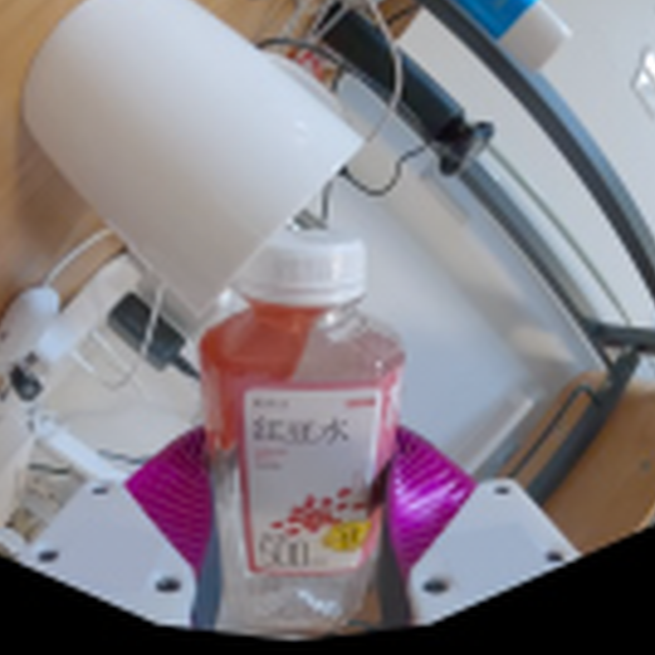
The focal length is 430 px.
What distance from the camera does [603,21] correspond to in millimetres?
494

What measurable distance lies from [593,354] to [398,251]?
357 millimetres

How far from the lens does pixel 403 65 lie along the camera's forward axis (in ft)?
0.825

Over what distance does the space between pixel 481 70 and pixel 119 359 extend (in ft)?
1.857

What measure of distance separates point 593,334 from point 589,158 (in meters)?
0.313

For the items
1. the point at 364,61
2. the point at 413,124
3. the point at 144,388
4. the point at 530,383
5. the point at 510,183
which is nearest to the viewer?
the point at 364,61

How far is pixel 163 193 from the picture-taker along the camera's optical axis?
0.303ft

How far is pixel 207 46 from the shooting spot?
3.55 inches

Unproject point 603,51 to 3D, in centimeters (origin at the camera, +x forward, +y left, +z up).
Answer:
(50.3, -50.1, 44.3)

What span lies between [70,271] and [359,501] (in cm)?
24.1

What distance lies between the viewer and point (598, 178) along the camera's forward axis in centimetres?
27.8

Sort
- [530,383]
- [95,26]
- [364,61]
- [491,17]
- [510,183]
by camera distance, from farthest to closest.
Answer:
1. [530,383]
2. [510,183]
3. [364,61]
4. [491,17]
5. [95,26]

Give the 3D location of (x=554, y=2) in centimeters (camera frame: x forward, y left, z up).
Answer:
(47.4, -40.1, 50.9)

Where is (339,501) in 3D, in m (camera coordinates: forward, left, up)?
(0.117, -0.004, -0.051)

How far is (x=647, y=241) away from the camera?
11.60 inches

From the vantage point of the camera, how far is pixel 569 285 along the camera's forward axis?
473 millimetres

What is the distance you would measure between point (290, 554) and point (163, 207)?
11.0 centimetres

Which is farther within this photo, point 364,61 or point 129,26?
point 364,61

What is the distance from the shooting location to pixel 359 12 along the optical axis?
0.813 ft

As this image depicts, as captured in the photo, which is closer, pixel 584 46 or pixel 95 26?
pixel 95 26

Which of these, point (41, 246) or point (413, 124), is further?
point (413, 124)

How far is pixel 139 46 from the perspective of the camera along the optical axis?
0.274 feet

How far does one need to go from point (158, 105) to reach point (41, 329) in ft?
0.645
